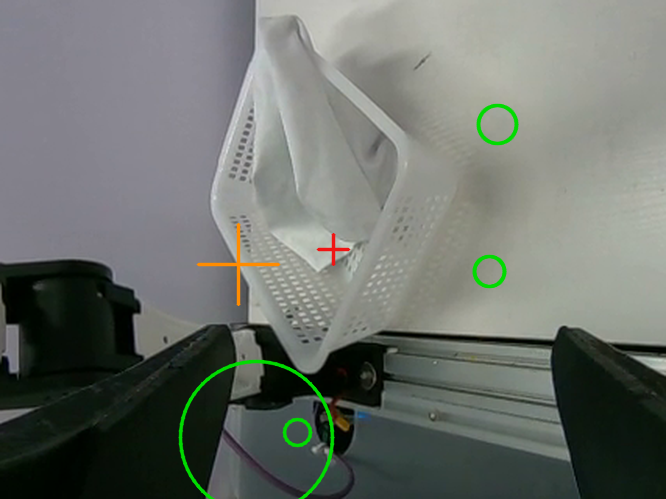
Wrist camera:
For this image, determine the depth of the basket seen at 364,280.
Approx. 21.5 in

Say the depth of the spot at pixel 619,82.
Approx. 17.8 in

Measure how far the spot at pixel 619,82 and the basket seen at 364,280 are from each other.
Approx. 10.4 in

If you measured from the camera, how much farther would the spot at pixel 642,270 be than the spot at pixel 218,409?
Approx. 11.3 in

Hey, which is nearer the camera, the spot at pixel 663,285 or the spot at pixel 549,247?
The spot at pixel 663,285

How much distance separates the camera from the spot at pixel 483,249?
Approx. 22.2 in

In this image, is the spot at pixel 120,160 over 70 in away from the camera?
No

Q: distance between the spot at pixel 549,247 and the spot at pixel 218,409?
Approx. 16.3 in

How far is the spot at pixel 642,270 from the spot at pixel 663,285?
Approx. 0.8 in

